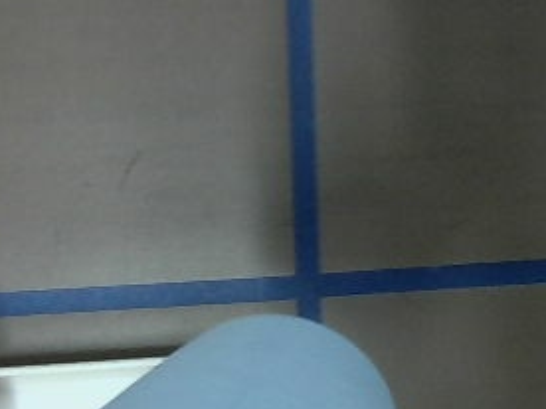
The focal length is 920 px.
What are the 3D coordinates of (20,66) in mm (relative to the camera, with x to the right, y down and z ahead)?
(-97, -53, 374)

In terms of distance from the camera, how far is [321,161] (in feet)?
1.223

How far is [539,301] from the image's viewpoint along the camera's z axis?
1.226ft

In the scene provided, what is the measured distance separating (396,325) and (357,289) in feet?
0.073

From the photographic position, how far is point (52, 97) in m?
0.374

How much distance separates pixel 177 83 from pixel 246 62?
0.094 ft

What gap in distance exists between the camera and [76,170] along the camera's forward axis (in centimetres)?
37.6

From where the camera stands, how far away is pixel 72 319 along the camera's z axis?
0.380 m

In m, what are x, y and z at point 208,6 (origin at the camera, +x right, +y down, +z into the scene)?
(-0.025, -0.077, 0.370)

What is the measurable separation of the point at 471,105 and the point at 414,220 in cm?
5.2

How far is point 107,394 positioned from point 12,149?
0.345ft

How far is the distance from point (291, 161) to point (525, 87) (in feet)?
0.325

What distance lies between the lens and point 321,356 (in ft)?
0.612

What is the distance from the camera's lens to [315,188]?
374 millimetres

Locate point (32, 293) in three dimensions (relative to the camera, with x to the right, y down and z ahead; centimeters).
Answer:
(-9.6, 3.6, 38.0)

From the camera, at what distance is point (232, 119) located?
0.373m

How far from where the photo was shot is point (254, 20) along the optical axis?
370mm
